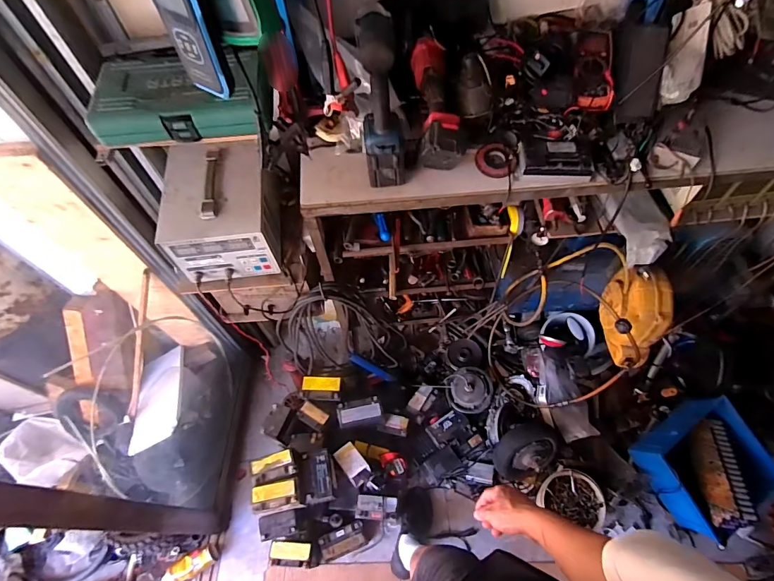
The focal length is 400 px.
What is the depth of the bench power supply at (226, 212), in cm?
87.9
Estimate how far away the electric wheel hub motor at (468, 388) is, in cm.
149.6
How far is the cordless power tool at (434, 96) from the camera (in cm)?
84.8
